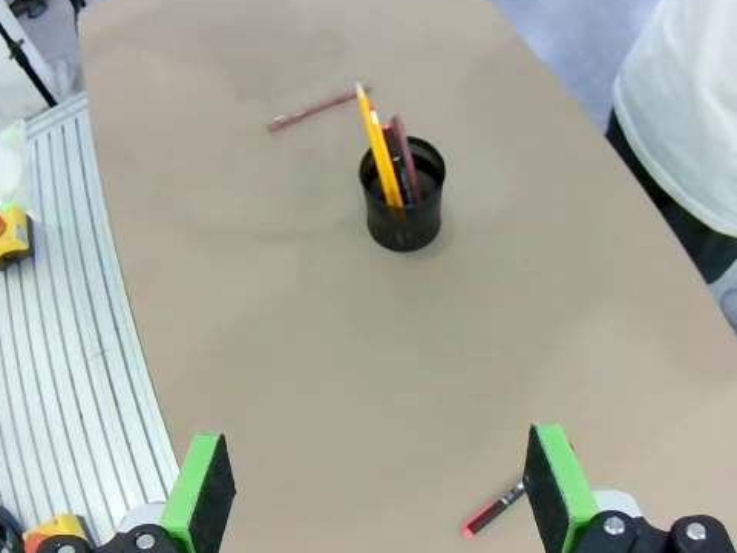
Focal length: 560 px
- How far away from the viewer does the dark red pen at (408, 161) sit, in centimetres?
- 54.2 cm.
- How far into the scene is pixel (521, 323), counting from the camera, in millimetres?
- 557 mm.
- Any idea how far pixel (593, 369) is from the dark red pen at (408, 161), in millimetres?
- 283 mm.
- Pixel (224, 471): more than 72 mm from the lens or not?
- Yes.
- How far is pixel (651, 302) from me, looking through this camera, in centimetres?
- 55.4 cm.
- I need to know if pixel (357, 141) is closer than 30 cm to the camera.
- No.
